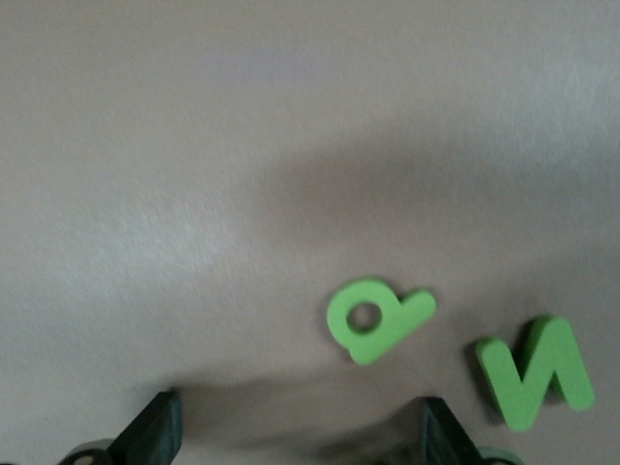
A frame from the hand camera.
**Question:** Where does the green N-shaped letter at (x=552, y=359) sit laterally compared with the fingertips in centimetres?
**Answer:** right 8.3

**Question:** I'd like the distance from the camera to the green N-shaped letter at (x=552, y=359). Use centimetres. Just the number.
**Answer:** 13.2

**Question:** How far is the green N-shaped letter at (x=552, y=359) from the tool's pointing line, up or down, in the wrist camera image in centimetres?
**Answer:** up 3.3

